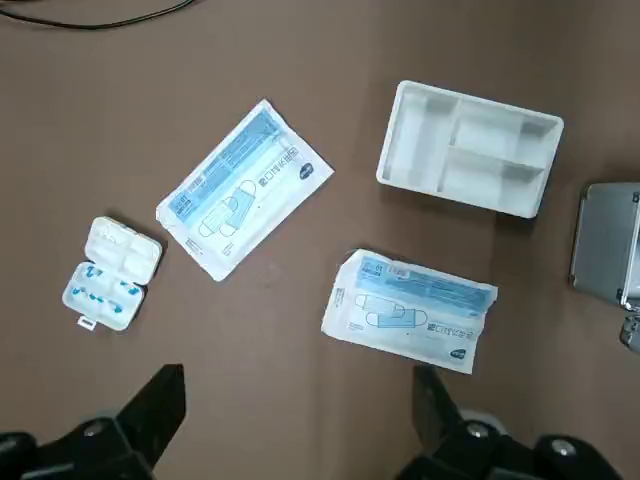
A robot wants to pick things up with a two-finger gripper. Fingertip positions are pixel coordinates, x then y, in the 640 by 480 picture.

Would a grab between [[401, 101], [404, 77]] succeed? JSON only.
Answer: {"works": false, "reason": "finger_hits_object"}

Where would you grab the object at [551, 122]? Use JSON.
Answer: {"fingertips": [[472, 119], [479, 95]]}

